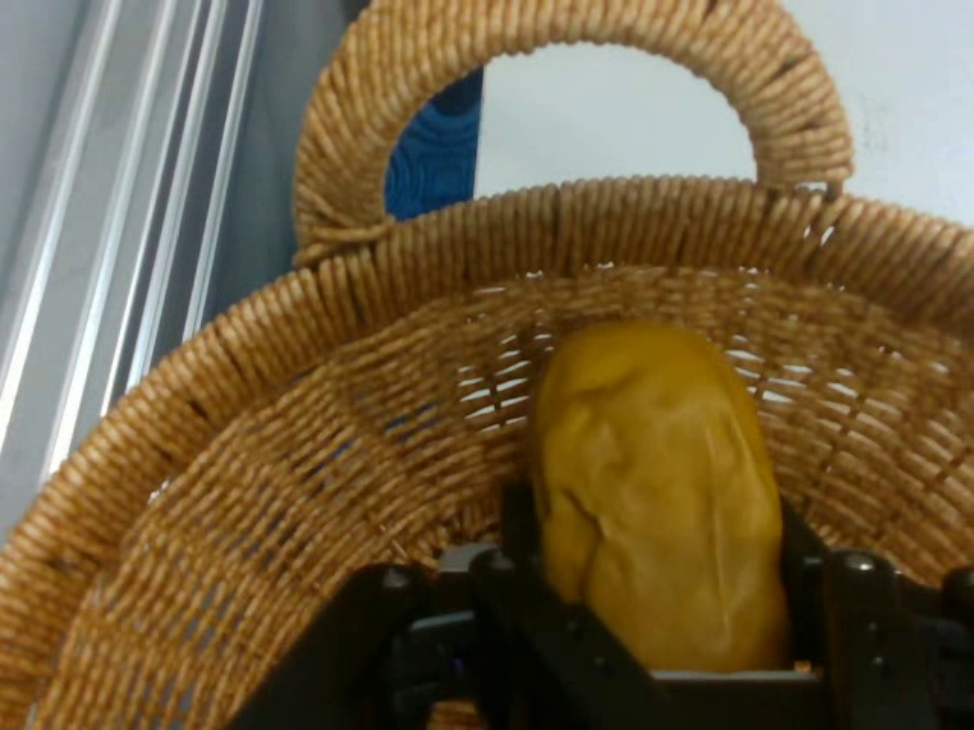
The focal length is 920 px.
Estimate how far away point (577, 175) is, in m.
0.29
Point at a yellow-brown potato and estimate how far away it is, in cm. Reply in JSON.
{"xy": [656, 487], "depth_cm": 15.1}
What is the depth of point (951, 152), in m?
0.27
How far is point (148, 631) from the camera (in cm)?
20.3
